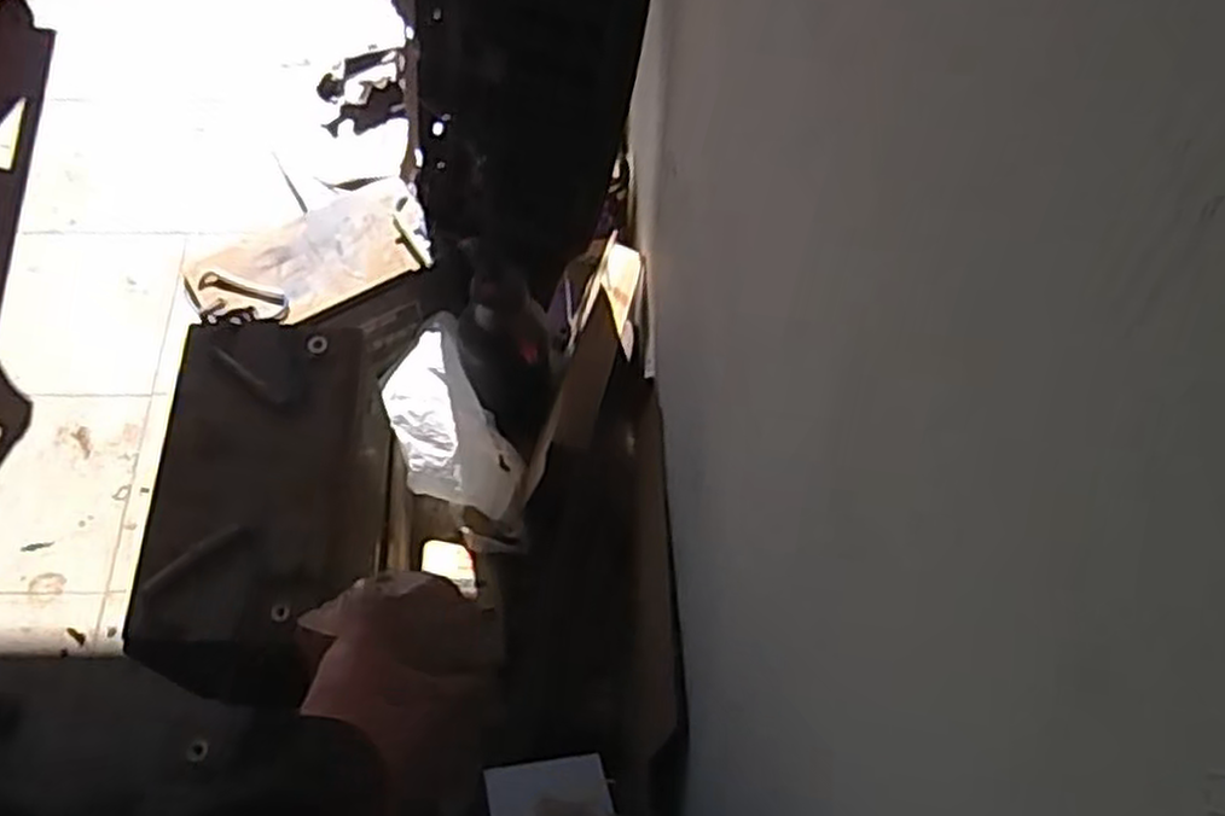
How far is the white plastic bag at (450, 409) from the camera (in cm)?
119.9
